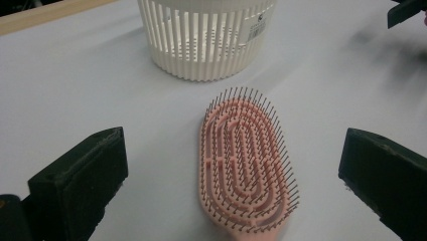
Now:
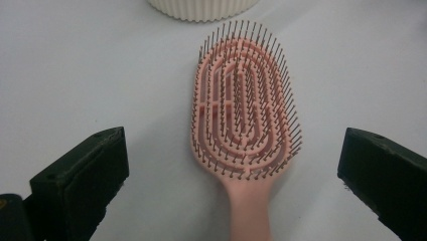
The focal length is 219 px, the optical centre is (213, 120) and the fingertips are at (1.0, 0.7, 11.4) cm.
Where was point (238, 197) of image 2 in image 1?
out of view
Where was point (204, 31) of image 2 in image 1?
[205, 90]
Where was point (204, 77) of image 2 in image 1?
[209, 133]
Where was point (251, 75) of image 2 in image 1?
[250, 132]
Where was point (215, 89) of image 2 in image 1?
[219, 146]
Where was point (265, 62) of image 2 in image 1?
[261, 121]
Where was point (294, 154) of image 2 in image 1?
[294, 207]
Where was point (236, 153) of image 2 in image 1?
[242, 206]
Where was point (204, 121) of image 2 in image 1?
[212, 176]
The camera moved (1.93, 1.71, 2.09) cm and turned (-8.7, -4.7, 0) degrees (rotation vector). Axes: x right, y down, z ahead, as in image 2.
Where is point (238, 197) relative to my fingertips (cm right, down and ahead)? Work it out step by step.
Match in image 1: out of view, so can't triangulate
Estimated depth ~ 12.2 cm
Right of the camera = (x - centre x) * depth / focal length = (238 - 213) * 12.2 / 219 = 1.4 cm
Down from the camera = (y - centre y) * depth / focal length = (197 - 120) * 12.2 / 219 = 4.3 cm
Offset = (right, down, depth) - fingertips = (1.4, 4.3, 12.2) - (1.0, 0.7, 11.4) = (0.4, 3.6, 0.8) cm
Is that point where the fingertips would close? no
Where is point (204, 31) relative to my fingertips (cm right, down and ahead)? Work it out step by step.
Match in image 1: (205, 90)
Lens distortion: small
Without the rotation = (205, 90) rotated by (8.7, 4.7, 0) degrees = (223, 55)
Parallax in y = 55 - 31 = 24 px
Pixels from centre = 55 - 120 = -65 px
Depth = (focal length * move down - pixels from centre * move ahead) / parallax = (219 * 1.71 - (-65) * 2.09) / 24 = (374.49 - (-135.85)) / 24 = 510.34 / 24 = 21.3 cm
Right of the camera = (x - centre x) * depth / focal length = (204 - 213) * 21.3 / 219 = -0.9 cm
Down from the camera = (y - centre y) * depth / focal length = (31 - 120) * 21.3 / 219 = -8.7 cm
Offset = (right, down, depth) - fingertips = (-0.9, -8.7, 21.3) - (1.0, 0.7, 11.4) = (-1.9, -9.4, 9.9) cm
Is that point where the fingertips would close? no
